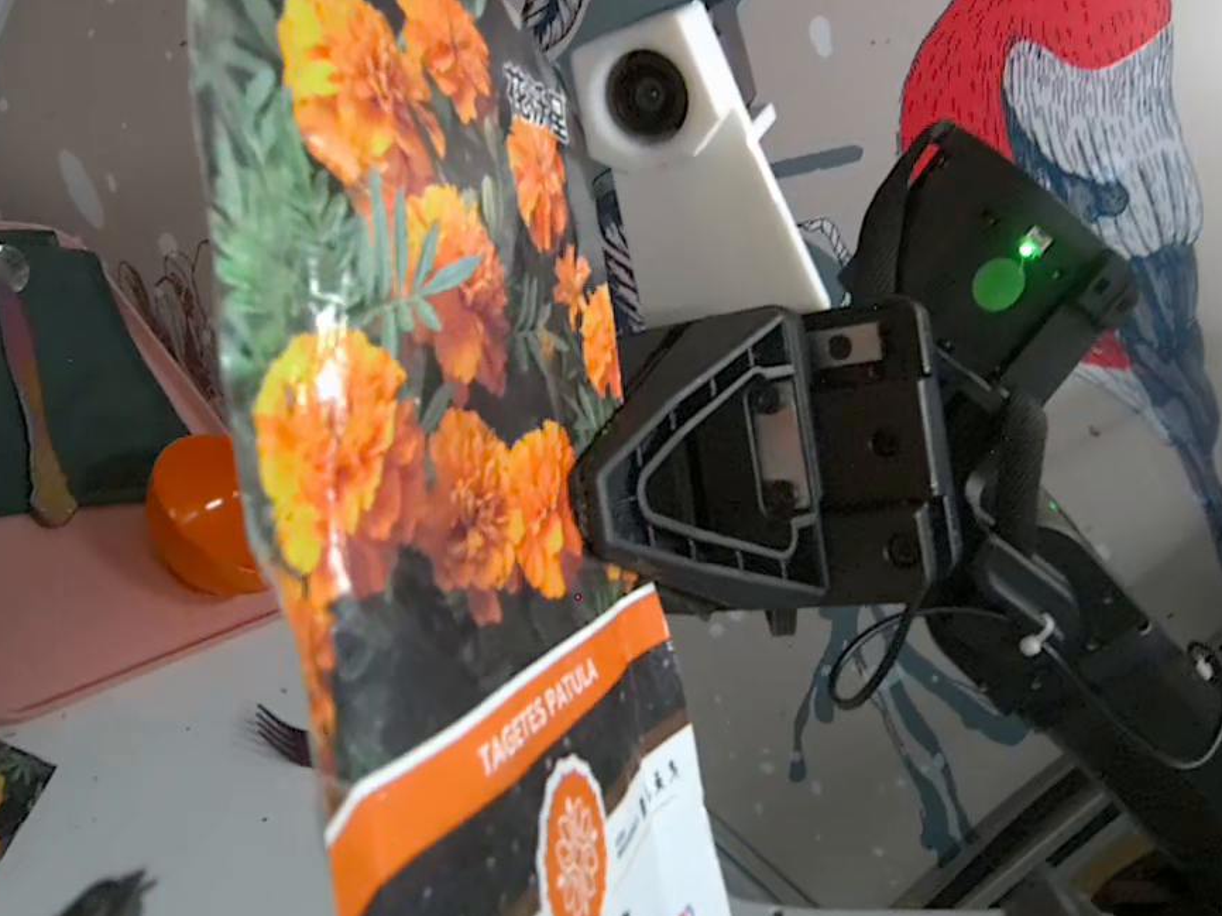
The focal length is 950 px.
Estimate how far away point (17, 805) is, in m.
0.441
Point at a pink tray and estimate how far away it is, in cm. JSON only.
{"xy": [34, 614], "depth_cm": 52.4}
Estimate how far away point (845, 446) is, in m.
0.233
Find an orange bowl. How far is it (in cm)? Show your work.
Pixel: (213, 573)
Edges: (178, 439), (215, 594)
Size in the image = √((215 - 178)² + (594 - 439)²) = 159 px
Actual size ≈ 9.8 cm
Depth = focal length × actual size / size in the image = 950 × 9.8 / 159 = 58.6 cm
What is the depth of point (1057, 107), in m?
0.599
